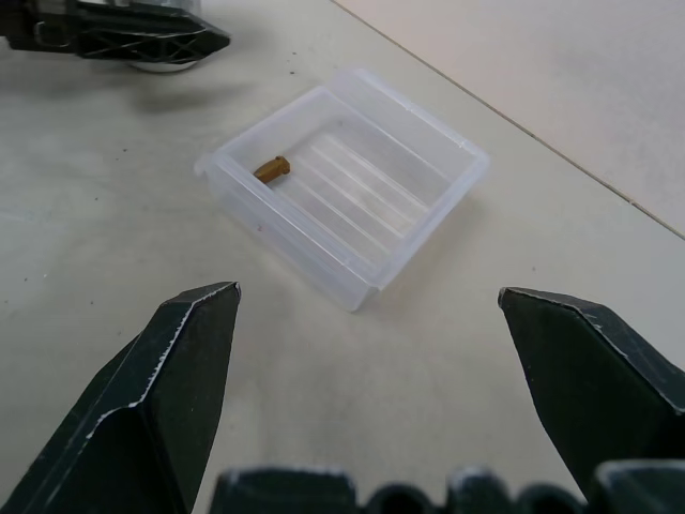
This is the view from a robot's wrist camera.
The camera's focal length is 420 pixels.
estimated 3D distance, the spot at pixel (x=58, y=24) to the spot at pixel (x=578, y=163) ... 35.8 cm
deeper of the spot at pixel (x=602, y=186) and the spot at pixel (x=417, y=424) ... the spot at pixel (x=602, y=186)
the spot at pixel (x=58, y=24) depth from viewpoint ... 22.0 cm
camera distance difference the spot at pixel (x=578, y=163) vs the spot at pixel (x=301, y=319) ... 11.7 cm
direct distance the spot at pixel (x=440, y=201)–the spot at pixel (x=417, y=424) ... 12.8 cm
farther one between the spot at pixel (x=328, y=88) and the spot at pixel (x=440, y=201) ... the spot at pixel (x=328, y=88)
